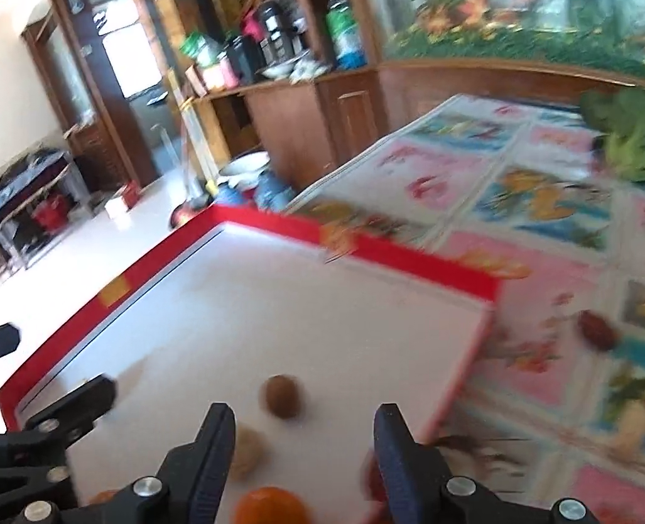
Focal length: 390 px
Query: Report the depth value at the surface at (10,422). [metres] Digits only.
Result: 0.19
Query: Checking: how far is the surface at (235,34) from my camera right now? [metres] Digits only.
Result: 1.78
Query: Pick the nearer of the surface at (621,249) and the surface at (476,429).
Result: surface at (476,429)
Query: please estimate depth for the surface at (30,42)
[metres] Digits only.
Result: 3.01
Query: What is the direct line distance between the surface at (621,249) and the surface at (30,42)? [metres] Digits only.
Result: 5.26
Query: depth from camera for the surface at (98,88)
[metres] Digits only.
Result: 2.80
